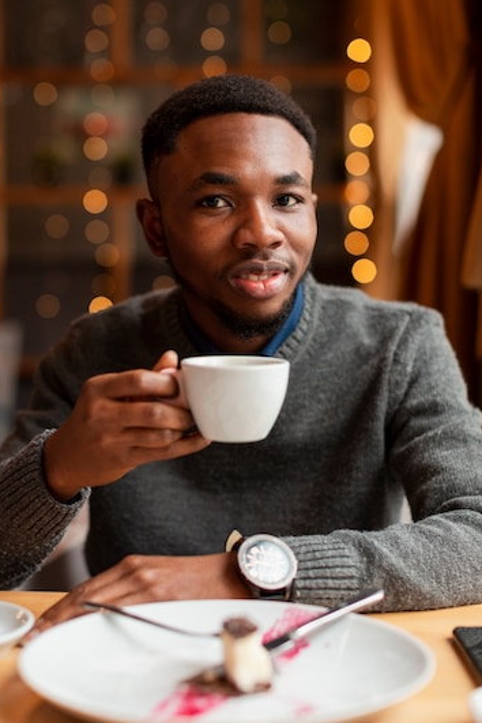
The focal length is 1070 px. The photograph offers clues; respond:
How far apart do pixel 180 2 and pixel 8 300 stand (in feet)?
5.82

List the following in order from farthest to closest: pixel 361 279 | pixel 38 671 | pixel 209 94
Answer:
pixel 361 279, pixel 209 94, pixel 38 671

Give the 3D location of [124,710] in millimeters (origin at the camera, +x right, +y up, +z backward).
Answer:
(-78, -232, -706)

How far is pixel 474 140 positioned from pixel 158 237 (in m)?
1.56

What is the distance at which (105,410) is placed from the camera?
41.0 inches

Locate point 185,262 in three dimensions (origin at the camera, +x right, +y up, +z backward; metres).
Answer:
(-0.07, 0.13, -1.43)

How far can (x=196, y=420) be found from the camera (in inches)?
38.1

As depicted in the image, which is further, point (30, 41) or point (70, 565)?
point (30, 41)

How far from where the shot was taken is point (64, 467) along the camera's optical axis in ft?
3.70

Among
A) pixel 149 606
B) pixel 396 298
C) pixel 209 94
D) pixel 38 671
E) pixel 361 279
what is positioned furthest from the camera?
pixel 361 279

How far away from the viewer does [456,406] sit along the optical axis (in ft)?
4.63

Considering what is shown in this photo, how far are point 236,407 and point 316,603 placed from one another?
0.24 m

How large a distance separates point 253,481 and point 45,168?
430 centimetres

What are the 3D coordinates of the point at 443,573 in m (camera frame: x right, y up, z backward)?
(0.20, -0.21, -1.08)

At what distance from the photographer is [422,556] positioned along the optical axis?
1.10m

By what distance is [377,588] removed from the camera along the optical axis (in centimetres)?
102

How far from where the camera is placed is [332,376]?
151 centimetres

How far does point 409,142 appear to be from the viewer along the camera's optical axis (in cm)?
466

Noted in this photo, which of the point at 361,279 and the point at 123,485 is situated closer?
the point at 123,485

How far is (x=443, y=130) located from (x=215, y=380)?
2315 millimetres

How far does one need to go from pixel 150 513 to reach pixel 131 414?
19.7 inches

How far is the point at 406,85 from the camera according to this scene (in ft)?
12.3

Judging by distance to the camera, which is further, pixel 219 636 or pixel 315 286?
pixel 315 286
